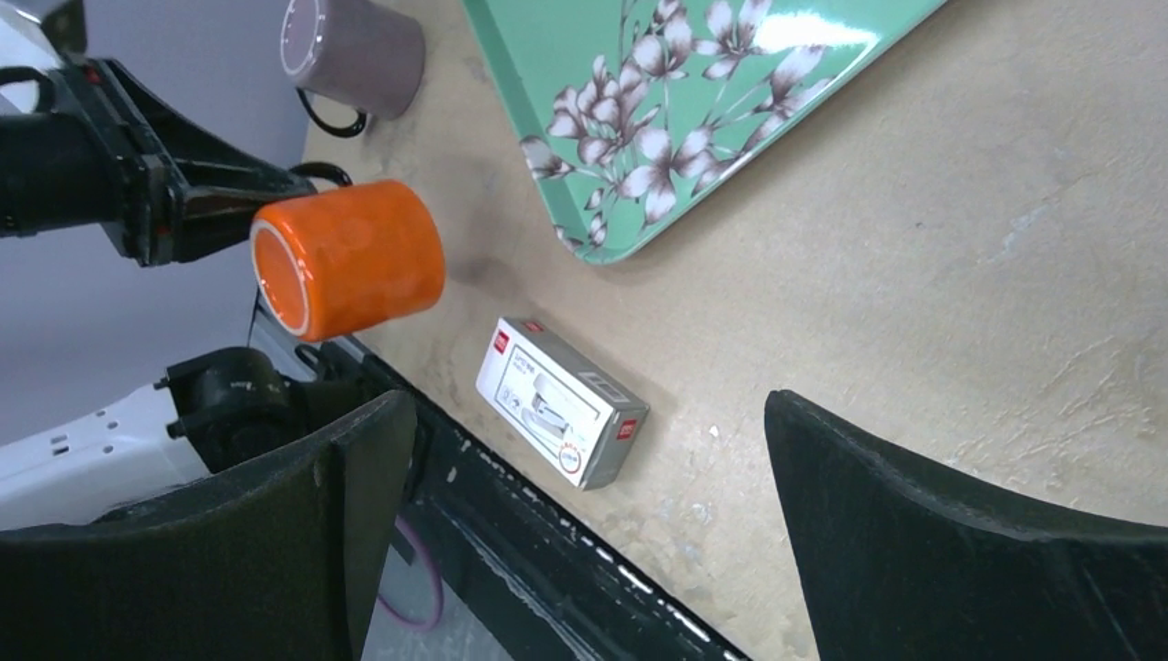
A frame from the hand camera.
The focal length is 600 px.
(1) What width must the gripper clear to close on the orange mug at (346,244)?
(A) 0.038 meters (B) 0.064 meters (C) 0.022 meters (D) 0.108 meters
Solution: (D)
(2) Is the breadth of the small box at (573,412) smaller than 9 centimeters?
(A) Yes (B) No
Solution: (A)
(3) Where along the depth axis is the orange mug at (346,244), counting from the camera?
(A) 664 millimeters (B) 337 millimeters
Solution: (B)
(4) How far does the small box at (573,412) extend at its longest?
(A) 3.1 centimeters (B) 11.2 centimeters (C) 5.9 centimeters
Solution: (B)
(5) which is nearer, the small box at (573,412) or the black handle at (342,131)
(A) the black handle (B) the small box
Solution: (B)
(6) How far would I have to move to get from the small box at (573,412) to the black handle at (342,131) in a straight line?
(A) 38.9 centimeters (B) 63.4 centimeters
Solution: (A)
